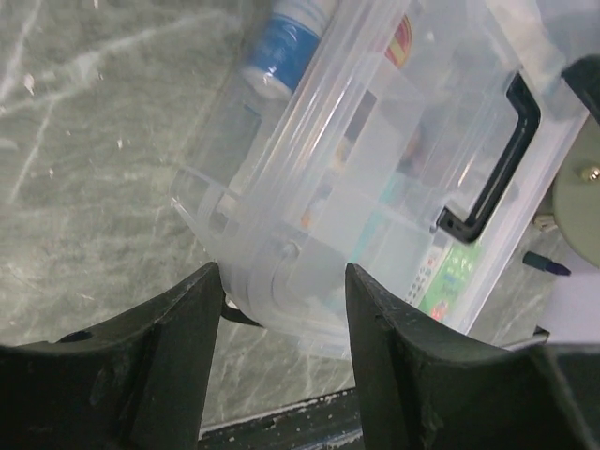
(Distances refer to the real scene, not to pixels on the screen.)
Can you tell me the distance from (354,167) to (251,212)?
44mm

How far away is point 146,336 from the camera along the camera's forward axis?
7.8 cm

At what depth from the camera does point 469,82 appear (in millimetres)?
161

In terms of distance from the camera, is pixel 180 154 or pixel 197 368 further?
pixel 180 154

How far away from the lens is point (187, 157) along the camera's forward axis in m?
0.23

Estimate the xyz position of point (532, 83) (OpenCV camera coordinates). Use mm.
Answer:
(119, -73, 185)

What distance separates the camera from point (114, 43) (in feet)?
0.63

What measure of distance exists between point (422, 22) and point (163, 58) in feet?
0.47

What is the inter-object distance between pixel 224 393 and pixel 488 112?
285 millimetres

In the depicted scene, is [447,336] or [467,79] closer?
[447,336]

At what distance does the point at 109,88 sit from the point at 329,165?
14.0cm

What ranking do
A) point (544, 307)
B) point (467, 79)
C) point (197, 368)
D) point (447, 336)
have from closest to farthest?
point (447, 336)
point (197, 368)
point (467, 79)
point (544, 307)

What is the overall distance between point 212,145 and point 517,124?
17.3 cm

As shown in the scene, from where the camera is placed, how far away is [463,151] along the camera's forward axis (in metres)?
0.17

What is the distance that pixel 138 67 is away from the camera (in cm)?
20.2

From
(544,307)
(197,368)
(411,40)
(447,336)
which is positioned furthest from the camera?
(544,307)

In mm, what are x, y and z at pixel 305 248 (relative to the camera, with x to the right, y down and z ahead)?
(2, 8, 142)

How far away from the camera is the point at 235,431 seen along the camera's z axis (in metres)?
0.33

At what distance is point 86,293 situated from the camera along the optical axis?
226mm

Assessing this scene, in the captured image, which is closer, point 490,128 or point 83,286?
point 490,128

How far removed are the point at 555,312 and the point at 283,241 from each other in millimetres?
741

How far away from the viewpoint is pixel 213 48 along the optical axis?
0.718 ft

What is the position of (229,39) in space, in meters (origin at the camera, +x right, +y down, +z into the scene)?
(-0.043, -0.114, 0.222)
